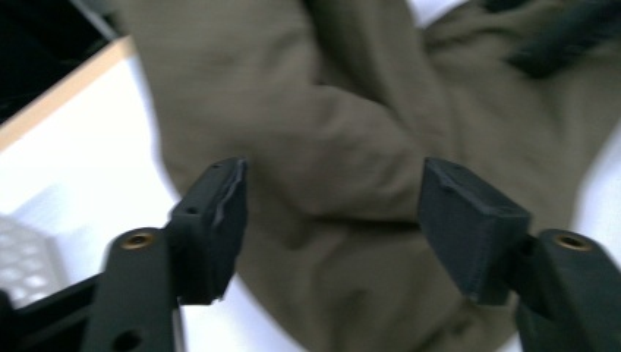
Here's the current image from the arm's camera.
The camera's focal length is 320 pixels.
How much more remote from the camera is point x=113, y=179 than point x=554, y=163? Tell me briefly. Approximately 10.1 cm.
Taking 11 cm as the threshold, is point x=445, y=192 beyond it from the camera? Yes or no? No
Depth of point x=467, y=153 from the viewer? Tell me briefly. Approximately 17.8 cm.
